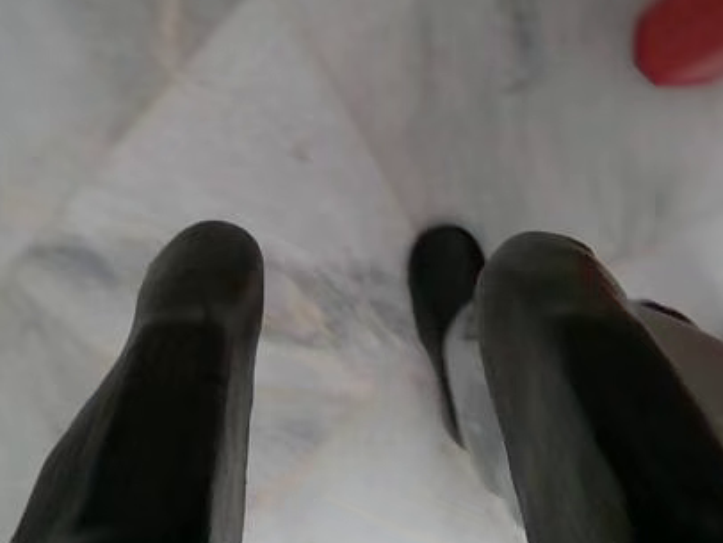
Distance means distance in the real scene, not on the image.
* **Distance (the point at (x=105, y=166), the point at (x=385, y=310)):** 28.5 cm.
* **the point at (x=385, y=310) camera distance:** 63.9 cm.
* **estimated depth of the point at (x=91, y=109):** 63.7 cm.
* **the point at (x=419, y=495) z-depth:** 65.3 cm.
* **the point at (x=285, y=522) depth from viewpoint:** 66.1 cm.
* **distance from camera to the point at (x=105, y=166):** 64.0 cm.
